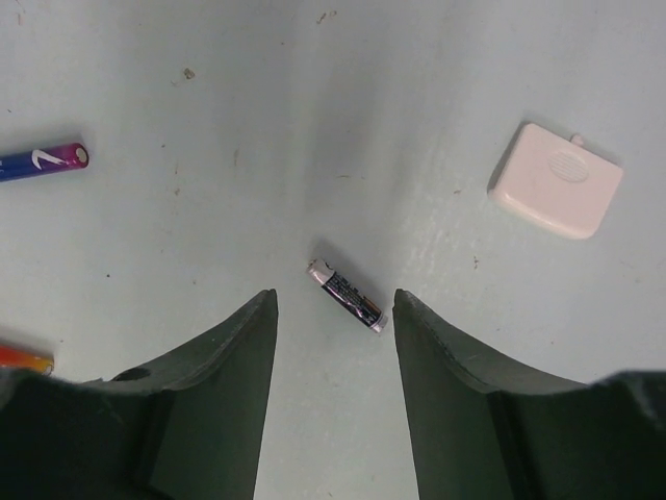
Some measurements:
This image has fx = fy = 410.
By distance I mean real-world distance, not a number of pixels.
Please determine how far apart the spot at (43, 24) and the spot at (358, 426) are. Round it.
9 inches.

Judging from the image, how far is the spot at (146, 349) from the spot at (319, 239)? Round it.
4 inches.

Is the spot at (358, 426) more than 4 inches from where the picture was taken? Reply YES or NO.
YES.

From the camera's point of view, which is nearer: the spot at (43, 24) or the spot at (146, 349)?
The spot at (43, 24).

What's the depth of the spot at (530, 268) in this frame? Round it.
7 inches.

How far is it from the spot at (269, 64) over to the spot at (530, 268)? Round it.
6 inches.

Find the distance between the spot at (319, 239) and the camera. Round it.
7 inches.

